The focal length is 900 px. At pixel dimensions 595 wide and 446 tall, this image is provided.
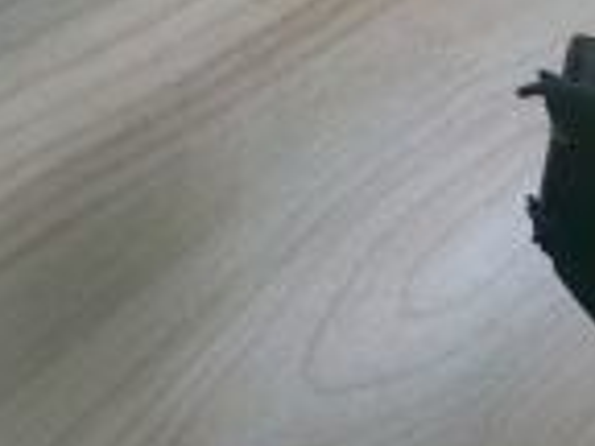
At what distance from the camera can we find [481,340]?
0.166 meters

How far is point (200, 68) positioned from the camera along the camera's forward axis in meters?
0.153

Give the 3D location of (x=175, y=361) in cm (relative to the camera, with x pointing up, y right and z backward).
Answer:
(-2.3, -2.1, -15.0)

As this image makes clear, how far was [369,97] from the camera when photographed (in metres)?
0.162

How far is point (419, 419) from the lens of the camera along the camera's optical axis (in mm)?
163

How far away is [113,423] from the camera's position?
147 millimetres

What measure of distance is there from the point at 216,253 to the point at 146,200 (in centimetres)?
1.5

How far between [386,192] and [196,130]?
3.6 centimetres

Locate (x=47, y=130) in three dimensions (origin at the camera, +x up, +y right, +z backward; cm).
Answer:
(1.5, -4.2, -14.4)

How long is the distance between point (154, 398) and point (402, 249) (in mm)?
50

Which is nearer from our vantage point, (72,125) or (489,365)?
(72,125)

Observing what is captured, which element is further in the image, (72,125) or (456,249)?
(456,249)

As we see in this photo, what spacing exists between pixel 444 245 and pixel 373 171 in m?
0.018

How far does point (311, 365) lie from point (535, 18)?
0.077 meters

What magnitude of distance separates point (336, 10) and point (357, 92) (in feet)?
0.050

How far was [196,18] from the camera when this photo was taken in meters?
0.153

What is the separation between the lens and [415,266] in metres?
0.163

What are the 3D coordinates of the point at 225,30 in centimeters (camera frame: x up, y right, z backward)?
(3.4, -1.3, -15.4)

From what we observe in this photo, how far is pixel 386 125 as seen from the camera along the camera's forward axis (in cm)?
16.3

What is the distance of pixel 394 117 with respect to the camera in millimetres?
163
